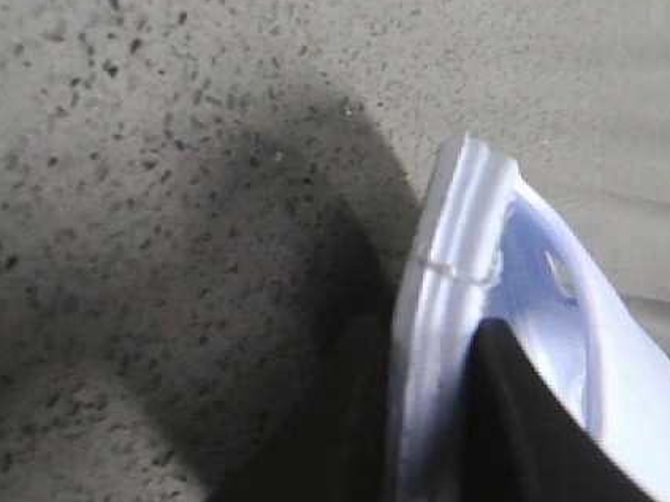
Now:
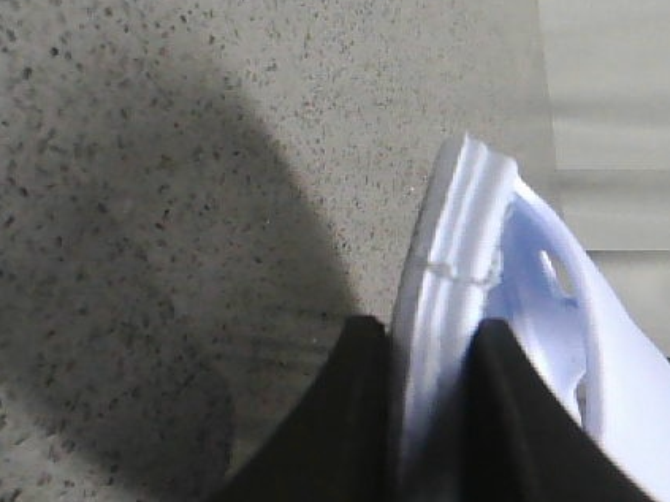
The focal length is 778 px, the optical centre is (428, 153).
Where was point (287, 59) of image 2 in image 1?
[425, 6]
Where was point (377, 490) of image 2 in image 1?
on the gripper
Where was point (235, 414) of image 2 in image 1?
hidden
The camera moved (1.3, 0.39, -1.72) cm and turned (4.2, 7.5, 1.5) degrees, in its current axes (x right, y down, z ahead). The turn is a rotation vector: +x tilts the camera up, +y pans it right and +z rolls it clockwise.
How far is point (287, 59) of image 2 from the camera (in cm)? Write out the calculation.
In image 1: (425, 6)
Lens distortion: small
Corrected for the turn = (425, 6) rotated by (-4.2, -7.5, -1.5) degrees = (320, 65)
Shift in x = 320 - 287 = 33 px
Pixels from centre = 320 - 428 = -108 px
Depth = (focal length * move right - pixels from centre * move ahead) / shift = (778 * 1.3 - (-108) * (-1.72)) / 33 = (1011.4 - 185.76) / 33 = 825.64 / 33 = 25.0 cm
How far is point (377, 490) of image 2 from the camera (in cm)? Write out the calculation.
In image 1: it moves with the camera, so can't triangulate
Depth ≈ 9.4 cm
